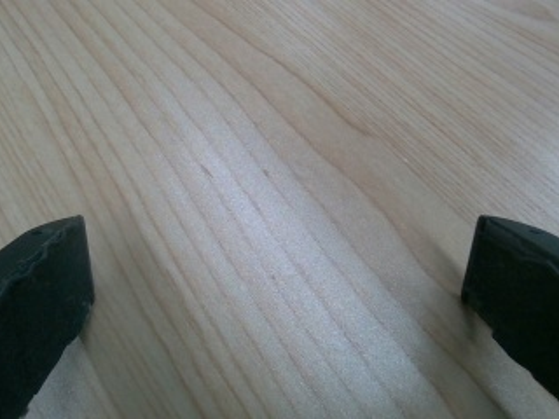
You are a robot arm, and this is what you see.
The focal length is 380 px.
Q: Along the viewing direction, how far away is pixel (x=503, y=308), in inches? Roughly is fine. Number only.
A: 3
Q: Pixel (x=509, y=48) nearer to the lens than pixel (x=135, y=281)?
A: no
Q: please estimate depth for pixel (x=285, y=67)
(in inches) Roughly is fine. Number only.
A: 5
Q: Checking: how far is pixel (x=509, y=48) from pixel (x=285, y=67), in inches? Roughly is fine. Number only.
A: 3
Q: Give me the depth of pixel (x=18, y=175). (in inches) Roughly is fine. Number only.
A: 4
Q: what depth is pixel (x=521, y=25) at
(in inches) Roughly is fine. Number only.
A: 6
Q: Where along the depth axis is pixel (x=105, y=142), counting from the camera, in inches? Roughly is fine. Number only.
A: 4
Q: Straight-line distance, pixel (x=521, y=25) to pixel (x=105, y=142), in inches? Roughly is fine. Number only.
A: 6
